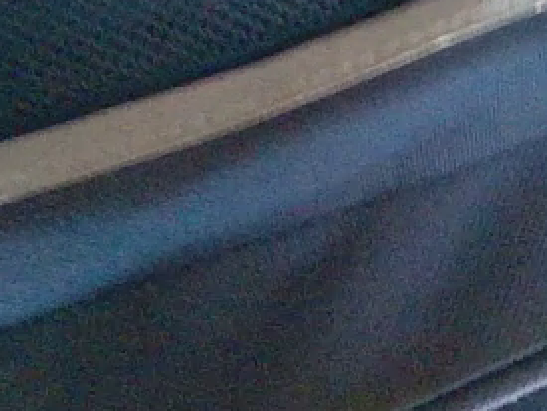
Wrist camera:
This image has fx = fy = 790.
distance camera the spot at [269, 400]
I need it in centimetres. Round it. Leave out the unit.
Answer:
12
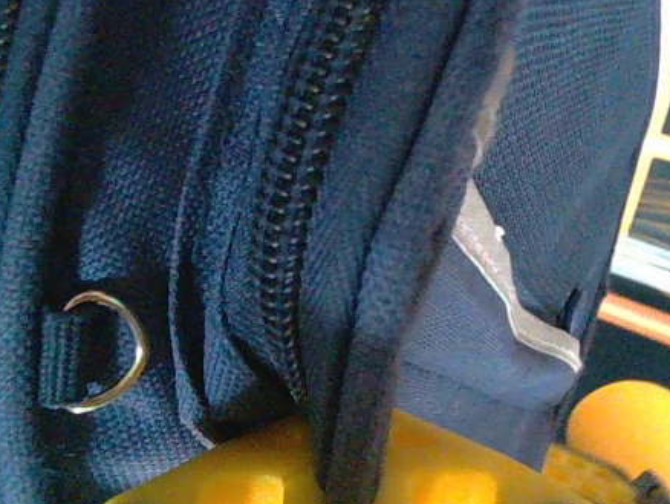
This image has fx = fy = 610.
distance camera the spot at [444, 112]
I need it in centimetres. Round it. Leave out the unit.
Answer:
6
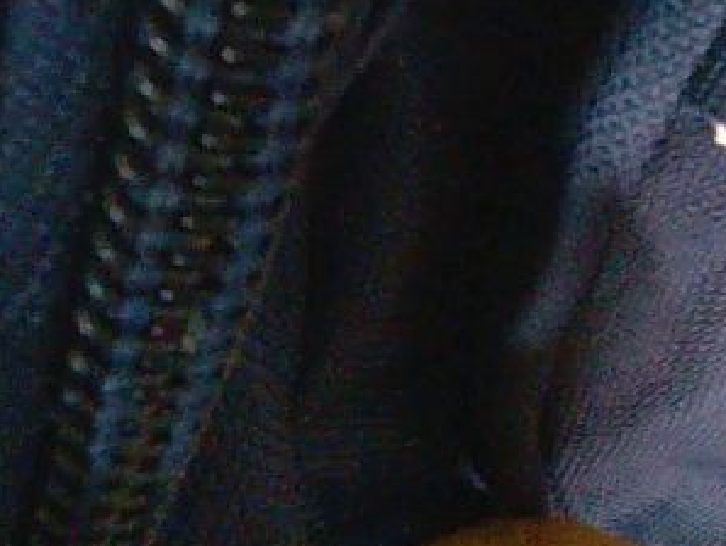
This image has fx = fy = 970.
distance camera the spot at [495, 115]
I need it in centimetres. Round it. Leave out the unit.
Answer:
9
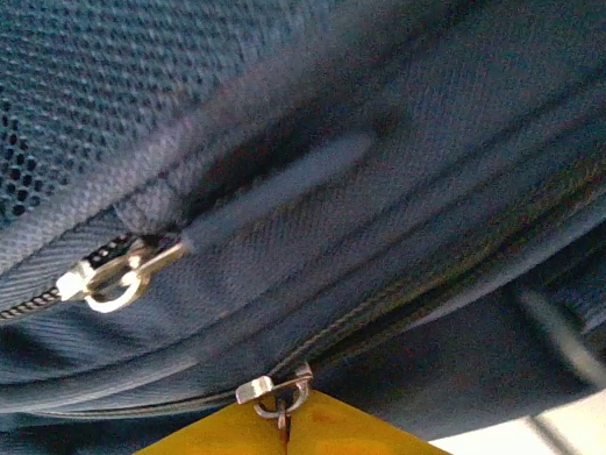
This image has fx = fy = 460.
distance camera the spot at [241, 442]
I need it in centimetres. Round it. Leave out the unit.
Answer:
7
